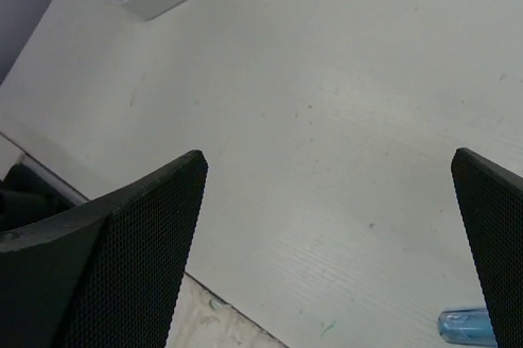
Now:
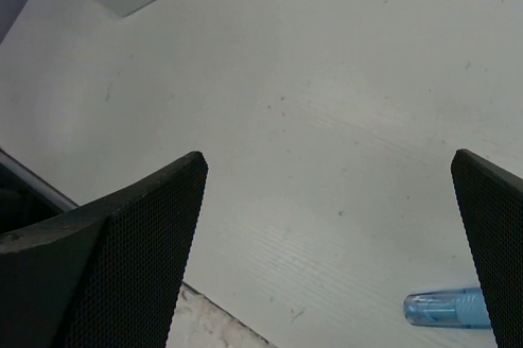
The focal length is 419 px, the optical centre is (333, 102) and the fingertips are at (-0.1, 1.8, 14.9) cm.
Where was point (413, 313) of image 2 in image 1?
[448, 331]
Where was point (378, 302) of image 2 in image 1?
[411, 318]
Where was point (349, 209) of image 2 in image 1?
[380, 221]
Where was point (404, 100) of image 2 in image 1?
[435, 109]
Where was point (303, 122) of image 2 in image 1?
[332, 131]
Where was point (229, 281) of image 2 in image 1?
[257, 292]
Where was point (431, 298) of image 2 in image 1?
[466, 316]
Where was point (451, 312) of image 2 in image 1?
[487, 331]
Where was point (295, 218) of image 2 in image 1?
[324, 229]
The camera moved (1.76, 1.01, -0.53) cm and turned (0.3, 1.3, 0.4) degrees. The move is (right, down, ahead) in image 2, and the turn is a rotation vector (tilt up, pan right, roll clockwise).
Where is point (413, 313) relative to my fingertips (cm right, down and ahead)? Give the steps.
Same point in image 1: (448, 331)
Lens distortion: small
Corrected for the turn = (448, 331) rotated by (-0.3, -1.3, -0.4) degrees = (440, 332)
Parallax in x = 440 - 413 = 27 px
Pixels from centre = 440 - 333 = 107 px
Depth = (focal length * move right - pixels from centre * move ahead) / parallax = (419 * 1.76 - 107 * (-0.53)) / 27 = (737.44 - (-56.71)) / 27 = 794.15 / 27 = 29.4 cm
Right of the camera ~ 5.7 cm
Down from the camera ~ 15.0 cm
Offset = (right, down, depth) - fingertips = (5.7, 15.0, 29.4) - (-0.1, 1.8, 14.9) = (5.8, 13.2, 14.5) cm
Between the fingers? no
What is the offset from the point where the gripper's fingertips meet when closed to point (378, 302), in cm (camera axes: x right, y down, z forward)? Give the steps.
Same point in image 1: (411, 318)
Lens distortion: small
Corrected for the turn = (411, 318) rotated by (-0.3, -1.3, -0.4) degrees = (403, 319)
Parallax in x = 403 - 378 = 25 px
Pixels from centre = 403 - 333 = 70 px
Depth = (focal length * move right - pixels from centre * move ahead) / parallax = (419 * 1.76 - 70 * (-0.53)) / 25 = (737.44 - (-37.1)) / 25 = 774.54 / 25 = 31.0 cm
Right of the camera ~ 3.4 cm
Down from the camera ~ 15.0 cm
Offset = (right, down, depth) - fingertips = (3.4, 15.0, 31.0) - (-0.1, 1.8, 14.9) = (3.5, 13.2, 16.1) cm
Between the fingers? no
